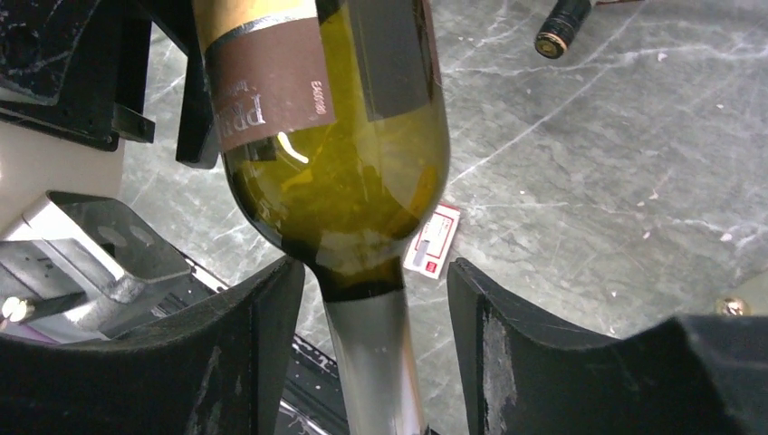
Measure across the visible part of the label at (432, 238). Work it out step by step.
Actual size ≈ 7.1 cm
Opposite edges: (420, 272), (445, 205)
Size in the image = sqrt((445 - 420)^2 + (272 - 205)^2) = 72 px
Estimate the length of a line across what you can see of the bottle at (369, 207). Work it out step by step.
Actual size ≈ 5.8 cm
Opposite edges: (253, 225), (439, 197)
Size in the image = sqrt((439 - 253)^2 + (225 - 197)^2) = 188 px
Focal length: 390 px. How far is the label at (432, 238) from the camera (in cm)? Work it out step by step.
Depth = focal length * actual size / size in the image = 390 * 7.1 / 72 = 38.5 cm
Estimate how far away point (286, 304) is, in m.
0.123
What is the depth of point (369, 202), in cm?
11.0
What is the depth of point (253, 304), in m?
0.095
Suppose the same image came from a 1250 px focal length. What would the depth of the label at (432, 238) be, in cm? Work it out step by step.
Depth = focal length * actual size / size in the image = 1250 * 7.1 / 72 = 123.3 cm
